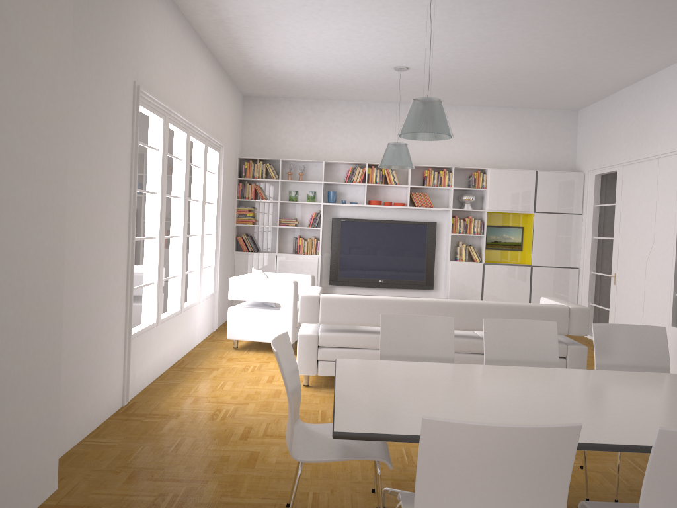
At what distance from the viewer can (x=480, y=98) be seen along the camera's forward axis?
28.9 ft

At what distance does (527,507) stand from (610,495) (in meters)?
1.97

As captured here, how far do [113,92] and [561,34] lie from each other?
434 centimetres

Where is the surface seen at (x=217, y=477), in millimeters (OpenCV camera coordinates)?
(-696, 1361, 3379)

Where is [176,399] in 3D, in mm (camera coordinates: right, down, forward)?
(-1326, 1296, 4807)

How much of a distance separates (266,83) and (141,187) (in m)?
4.05

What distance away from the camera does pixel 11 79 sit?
255cm

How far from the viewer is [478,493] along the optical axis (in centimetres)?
178

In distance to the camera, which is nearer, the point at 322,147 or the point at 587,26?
the point at 587,26

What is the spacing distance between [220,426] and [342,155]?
5928 millimetres

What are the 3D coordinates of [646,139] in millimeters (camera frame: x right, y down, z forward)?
(3804, -1263, 7229)

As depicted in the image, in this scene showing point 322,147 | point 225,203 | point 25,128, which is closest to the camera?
point 25,128

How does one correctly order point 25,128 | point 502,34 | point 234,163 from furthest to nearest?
point 234,163 > point 502,34 > point 25,128

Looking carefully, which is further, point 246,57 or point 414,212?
point 414,212

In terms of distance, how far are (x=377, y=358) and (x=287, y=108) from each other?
5338 millimetres

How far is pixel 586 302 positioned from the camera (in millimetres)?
8744

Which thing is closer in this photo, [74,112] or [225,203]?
[74,112]

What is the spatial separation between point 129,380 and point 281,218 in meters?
4.82

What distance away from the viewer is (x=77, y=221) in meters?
3.65

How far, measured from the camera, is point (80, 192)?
3684mm

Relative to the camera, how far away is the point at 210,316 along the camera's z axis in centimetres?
763

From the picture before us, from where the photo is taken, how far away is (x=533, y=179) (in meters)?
9.03

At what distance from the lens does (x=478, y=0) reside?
512 cm
